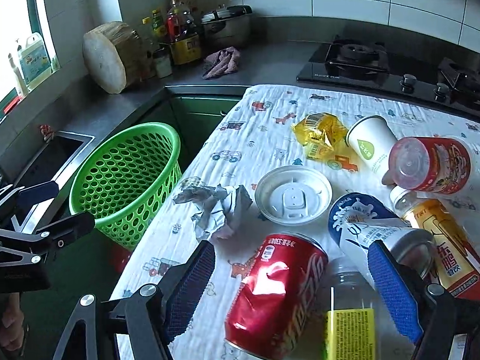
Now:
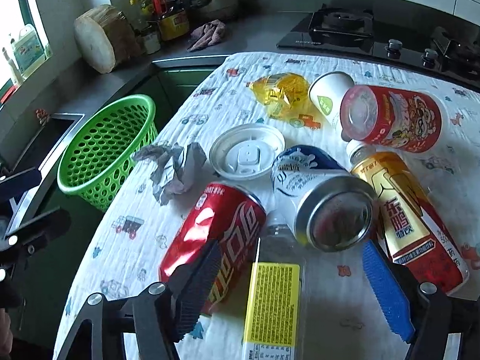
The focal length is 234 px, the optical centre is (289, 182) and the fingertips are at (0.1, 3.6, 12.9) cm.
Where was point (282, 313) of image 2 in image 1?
[363, 352]
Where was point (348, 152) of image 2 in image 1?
[392, 197]
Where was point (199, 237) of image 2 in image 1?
[275, 291]
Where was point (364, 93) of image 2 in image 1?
[413, 145]
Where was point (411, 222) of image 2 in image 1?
[459, 262]
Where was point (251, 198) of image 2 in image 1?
[318, 248]
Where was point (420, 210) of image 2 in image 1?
[465, 250]
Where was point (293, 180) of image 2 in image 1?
[370, 234]
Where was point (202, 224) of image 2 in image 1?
[274, 278]
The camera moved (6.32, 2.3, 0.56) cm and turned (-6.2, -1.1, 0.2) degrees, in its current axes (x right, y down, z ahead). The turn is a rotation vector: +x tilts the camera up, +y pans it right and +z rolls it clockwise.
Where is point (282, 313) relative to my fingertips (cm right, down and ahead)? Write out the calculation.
Same point in image 1: (363, 352)
Lens distortion: too large to triangulate
Estimated depth ≈ 14.3 cm
Right of the camera ≈ -0.5 cm
Down from the camera ≈ 9.1 cm
From the fingertips = (right, down, depth) − fingertips = (-0.5, 9.1, 14.3) − (0.1, 3.6, 12.9) = (-0.6, 5.5, 1.4) cm
Between the fingers? no
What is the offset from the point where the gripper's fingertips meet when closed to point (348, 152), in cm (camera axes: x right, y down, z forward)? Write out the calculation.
Same point in image 1: (392, 197)
Lens distortion: too large to triangulate
Estimated depth ≈ 25.3 cm
Right of the camera ≈ 6.6 cm
Down from the camera ≈ -3.3 cm
From the fingertips = (right, down, depth) − fingertips = (6.6, -3.3, 25.3) − (0.1, 3.6, 12.9) = (6.5, -6.9, 12.4) cm
Between the fingers? no
